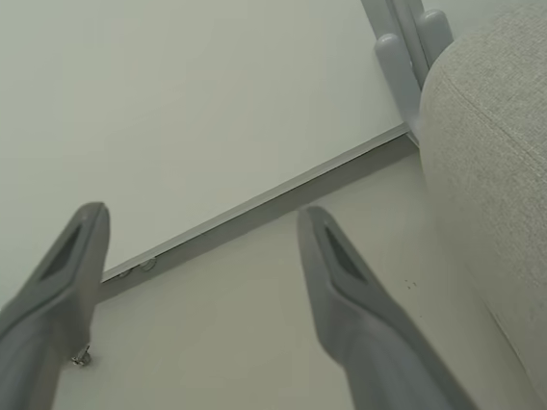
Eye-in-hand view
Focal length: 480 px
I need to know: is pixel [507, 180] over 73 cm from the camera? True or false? false
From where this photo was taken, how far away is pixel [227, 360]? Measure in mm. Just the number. 735
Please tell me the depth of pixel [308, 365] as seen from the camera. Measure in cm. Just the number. 67.0
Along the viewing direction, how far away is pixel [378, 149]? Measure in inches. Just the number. 36.6
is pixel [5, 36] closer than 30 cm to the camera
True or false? false
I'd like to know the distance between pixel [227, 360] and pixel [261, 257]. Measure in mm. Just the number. 197
